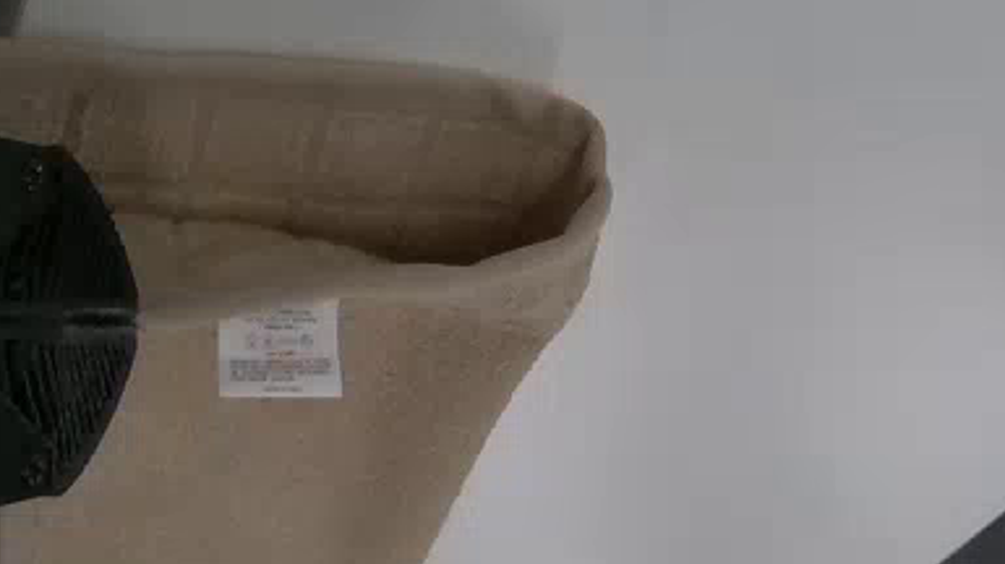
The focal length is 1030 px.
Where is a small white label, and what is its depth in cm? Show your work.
Location: (280, 348)
Edge pixels: (217, 351), (338, 351)
Apparent span = 338 − 217 = 121 px
Physical span ≈ 3.6 cm
Distance = focal length × physical span ÷ apparent span = 1030 × 3.6 ÷ 121 = 30.6 cm
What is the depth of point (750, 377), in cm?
42.0
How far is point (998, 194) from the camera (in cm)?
38.1
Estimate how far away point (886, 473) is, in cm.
52.9
